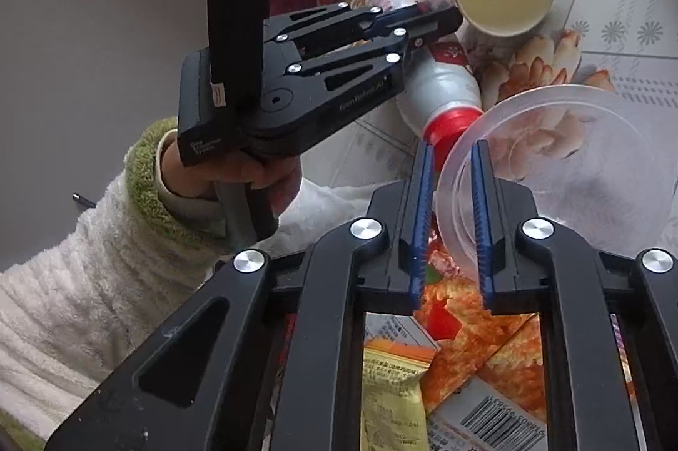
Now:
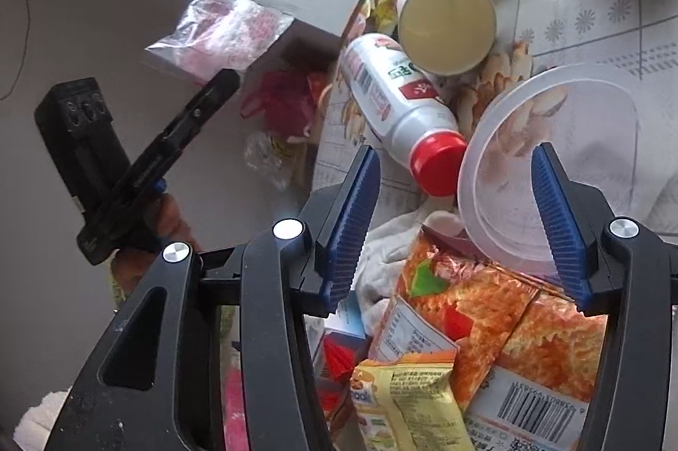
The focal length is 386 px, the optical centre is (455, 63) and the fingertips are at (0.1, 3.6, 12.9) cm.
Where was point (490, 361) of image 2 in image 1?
[471, 371]
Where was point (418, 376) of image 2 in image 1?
[389, 369]
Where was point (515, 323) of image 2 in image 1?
[507, 337]
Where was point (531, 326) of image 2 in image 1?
[523, 345]
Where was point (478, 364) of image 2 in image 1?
[457, 370]
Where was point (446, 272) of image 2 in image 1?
[441, 263]
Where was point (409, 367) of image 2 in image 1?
[380, 356]
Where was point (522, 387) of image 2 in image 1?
[496, 402]
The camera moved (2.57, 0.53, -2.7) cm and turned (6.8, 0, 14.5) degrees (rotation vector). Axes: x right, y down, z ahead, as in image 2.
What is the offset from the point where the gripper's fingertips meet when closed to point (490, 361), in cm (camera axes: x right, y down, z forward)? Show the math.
In image 1: (471, 371)
Lens distortion: too large to triangulate
Depth ≈ 12.7 cm
Right of the camera ≈ 1.5 cm
Down from the camera ≈ 12.7 cm
Offset = (right, down, depth) - fingertips = (1.5, 12.7, 12.7) - (0.1, 3.6, 12.9) = (1.4, 9.1, -0.2) cm
Between the fingers? no
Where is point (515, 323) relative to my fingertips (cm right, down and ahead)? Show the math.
In image 1: (507, 337)
Lens distortion: too large to triangulate
Depth ≈ 13.7 cm
Right of the camera ≈ 2.5 cm
Down from the camera ≈ 11.2 cm
Offset = (right, down, depth) - fingertips = (2.5, 11.2, 13.7) - (0.1, 3.6, 12.9) = (2.4, 7.6, 0.8) cm
Between the fingers? no
